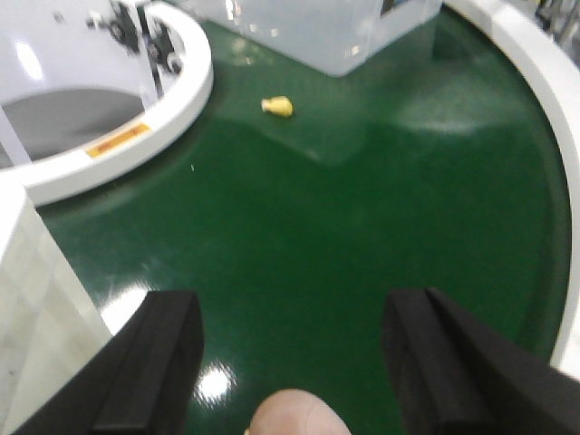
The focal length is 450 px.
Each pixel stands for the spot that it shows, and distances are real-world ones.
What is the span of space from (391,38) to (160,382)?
83.7 cm

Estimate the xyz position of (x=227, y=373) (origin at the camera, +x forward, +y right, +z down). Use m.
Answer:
(0.408, -0.057, 0.155)

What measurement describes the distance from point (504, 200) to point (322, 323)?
0.290 meters

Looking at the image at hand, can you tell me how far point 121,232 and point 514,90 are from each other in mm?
629

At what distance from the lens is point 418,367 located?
0.092m

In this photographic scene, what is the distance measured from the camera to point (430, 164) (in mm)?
609

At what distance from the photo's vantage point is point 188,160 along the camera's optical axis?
0.612m

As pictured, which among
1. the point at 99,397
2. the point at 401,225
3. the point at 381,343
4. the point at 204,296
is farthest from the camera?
the point at 401,225

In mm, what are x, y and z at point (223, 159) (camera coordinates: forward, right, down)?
(615, -91, -59)

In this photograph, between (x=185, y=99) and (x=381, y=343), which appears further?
(x=185, y=99)

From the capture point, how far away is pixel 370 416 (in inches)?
15.07

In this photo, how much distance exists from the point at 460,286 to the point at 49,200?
0.487 meters

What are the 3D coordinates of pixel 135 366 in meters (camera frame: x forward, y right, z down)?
(0.087, -0.030, 0.032)

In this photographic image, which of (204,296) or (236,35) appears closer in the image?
(204,296)

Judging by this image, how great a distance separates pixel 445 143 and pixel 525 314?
0.881ft

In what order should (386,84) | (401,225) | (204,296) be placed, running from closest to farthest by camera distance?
(204,296), (401,225), (386,84)

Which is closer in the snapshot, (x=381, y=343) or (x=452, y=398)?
(x=452, y=398)

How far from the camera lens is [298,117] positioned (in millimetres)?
681

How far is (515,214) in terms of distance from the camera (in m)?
0.549

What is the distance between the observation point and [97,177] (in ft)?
1.857

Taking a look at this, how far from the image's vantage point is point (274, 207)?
555 millimetres

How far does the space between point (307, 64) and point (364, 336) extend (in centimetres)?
51.5

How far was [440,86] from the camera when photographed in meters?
0.736
